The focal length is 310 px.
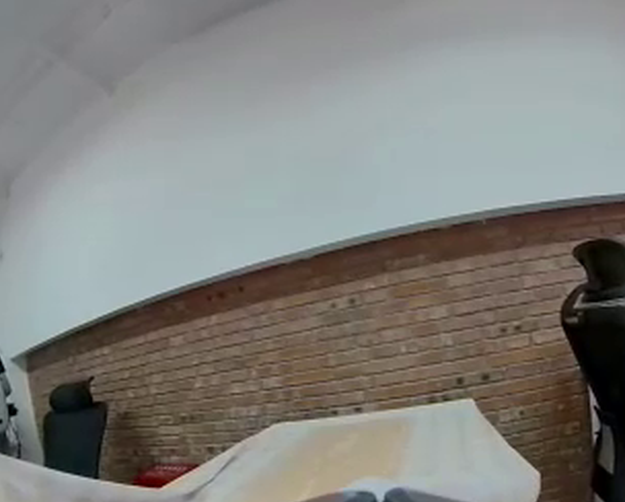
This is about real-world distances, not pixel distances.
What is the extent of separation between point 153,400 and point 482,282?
1.84 meters

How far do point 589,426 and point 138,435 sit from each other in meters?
2.42

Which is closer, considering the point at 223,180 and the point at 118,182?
the point at 223,180

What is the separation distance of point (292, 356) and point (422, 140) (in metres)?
1.09

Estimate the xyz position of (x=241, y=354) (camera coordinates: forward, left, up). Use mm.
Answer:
(1461, 357, -486)

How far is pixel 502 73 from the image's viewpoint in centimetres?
121.2

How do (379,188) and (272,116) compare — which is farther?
(272,116)

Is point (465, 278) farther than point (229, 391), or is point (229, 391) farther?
point (229, 391)

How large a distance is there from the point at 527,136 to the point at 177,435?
7.365ft

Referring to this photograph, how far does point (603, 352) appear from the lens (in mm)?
585

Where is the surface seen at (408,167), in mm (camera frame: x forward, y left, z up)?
(1244, -373, 349)

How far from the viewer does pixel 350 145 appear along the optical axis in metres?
1.36

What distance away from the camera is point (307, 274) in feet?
4.69

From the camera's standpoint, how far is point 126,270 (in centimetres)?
169.6

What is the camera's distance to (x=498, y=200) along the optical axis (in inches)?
42.75

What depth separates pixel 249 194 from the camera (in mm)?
1480

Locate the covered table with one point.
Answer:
(313, 463)

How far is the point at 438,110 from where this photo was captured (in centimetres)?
126.4
